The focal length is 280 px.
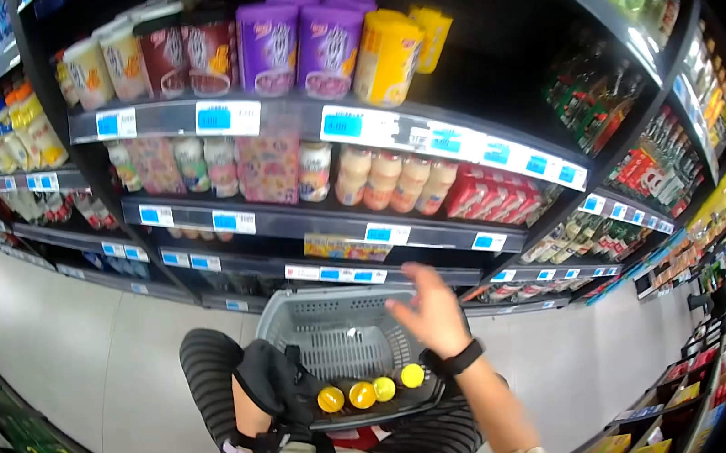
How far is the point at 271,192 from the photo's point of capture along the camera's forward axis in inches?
17.57

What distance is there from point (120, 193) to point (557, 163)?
2.561ft

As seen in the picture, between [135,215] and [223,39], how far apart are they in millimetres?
400

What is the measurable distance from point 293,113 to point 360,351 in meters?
0.864

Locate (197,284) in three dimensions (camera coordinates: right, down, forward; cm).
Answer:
(-54.4, 19.6, 80.2)

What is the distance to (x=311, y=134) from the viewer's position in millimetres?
352

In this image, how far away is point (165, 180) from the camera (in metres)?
0.404

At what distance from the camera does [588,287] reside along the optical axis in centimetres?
111.5

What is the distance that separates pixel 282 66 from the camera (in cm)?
24.9

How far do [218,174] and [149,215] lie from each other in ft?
0.592

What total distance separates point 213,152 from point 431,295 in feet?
1.228

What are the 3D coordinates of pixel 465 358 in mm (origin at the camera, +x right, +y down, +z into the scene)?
(132, 163, 306)

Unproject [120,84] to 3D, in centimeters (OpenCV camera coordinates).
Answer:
(-30.0, -18.3, 21.8)

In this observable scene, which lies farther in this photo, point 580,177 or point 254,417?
point 580,177

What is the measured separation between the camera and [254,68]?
0.243 m

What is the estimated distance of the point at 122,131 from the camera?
0.248 meters

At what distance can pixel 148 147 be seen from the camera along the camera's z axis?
333 millimetres

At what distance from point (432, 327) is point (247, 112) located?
1.114ft

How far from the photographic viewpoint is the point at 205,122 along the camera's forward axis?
0.888 ft
